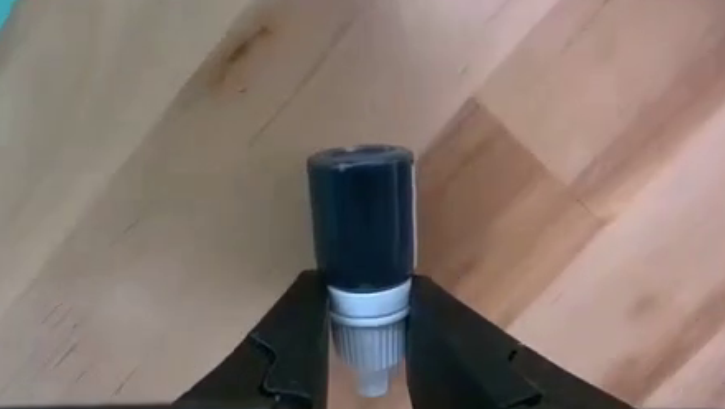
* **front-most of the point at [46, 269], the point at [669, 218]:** The point at [46, 269]
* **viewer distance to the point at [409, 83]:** 10.5 cm
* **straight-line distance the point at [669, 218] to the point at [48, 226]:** 13.2 cm
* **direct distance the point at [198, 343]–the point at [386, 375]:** 4.1 cm
